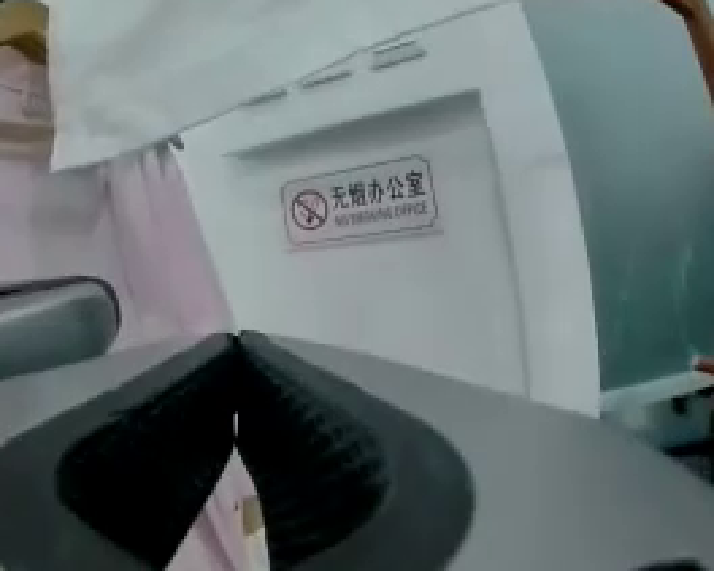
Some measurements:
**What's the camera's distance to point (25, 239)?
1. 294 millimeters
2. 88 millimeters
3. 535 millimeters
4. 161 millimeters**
1

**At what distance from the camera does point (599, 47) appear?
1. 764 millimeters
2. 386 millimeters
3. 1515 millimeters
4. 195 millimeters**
1

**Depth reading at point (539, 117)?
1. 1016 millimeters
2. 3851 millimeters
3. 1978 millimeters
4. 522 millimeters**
4

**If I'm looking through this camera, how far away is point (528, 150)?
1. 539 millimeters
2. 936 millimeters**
1

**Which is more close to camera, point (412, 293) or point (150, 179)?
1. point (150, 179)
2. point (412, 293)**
1

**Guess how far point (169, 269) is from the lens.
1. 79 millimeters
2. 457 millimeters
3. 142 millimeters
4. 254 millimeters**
2

